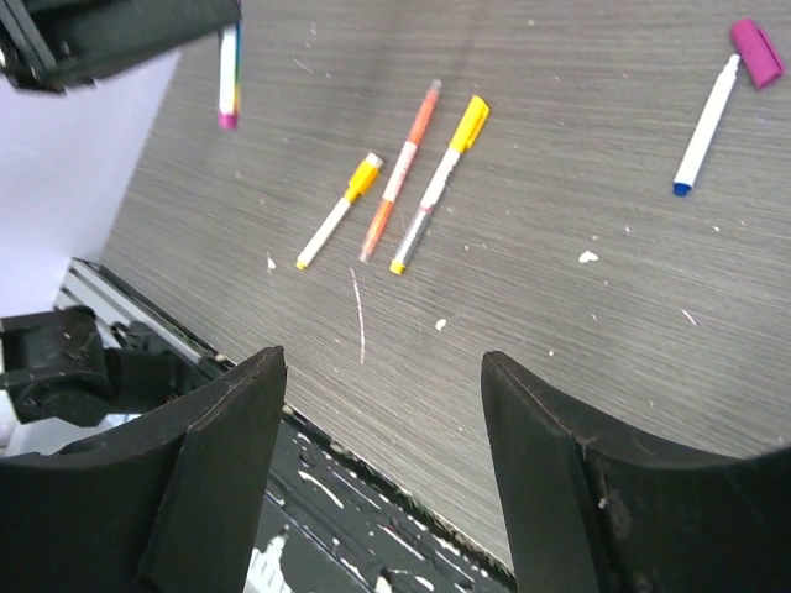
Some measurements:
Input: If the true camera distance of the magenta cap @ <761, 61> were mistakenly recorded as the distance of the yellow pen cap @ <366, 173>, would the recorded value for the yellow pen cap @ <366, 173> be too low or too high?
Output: Too low
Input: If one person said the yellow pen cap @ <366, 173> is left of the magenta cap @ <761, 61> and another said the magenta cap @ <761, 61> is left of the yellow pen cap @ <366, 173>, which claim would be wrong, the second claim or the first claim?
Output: The second claim
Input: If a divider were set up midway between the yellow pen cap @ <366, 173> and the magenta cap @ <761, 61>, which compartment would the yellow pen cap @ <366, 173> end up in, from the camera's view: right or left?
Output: Left
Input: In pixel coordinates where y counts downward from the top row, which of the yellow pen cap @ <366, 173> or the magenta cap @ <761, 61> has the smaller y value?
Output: The magenta cap
